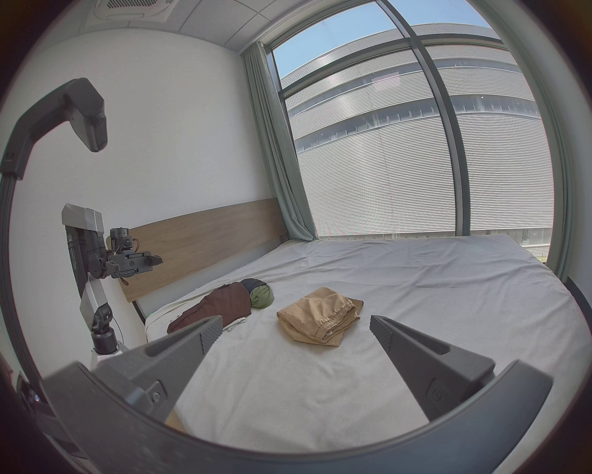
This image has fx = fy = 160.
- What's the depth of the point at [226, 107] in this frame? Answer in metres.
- Maybe 1.232 metres.
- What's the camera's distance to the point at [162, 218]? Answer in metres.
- Roughly 0.841 metres from the viewpoint.
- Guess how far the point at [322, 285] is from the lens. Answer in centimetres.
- 73.2 centimetres, roughly.
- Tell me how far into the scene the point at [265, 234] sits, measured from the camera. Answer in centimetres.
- 150.3 centimetres.
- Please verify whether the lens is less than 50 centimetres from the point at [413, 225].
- No.
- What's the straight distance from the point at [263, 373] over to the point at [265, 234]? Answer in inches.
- Roughly 48.7 inches.
